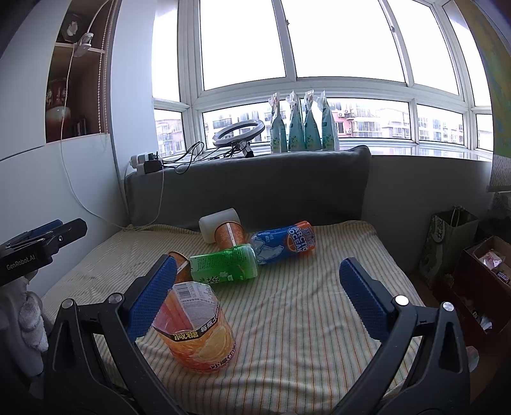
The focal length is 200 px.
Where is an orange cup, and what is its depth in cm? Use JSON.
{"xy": [229, 235], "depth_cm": 40.6}
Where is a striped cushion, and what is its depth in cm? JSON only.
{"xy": [306, 346], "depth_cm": 19.5}
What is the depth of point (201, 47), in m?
1.088
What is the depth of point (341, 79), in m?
1.026
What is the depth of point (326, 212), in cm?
53.5
